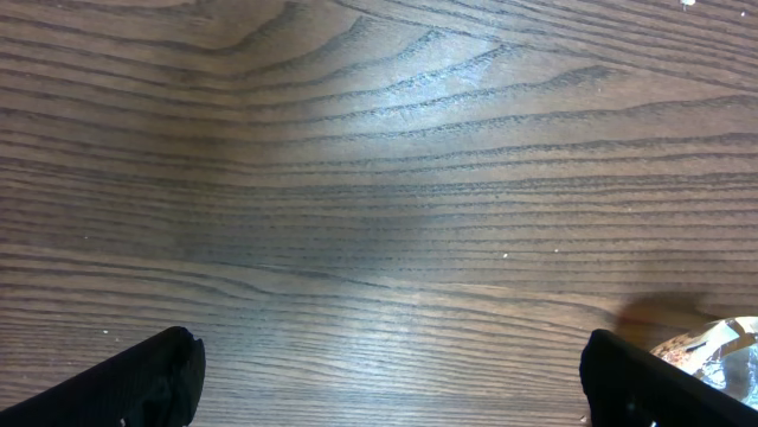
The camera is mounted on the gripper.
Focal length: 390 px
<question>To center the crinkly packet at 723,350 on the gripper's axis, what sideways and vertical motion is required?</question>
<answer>185 mm to the right / 83 mm down.</answer>
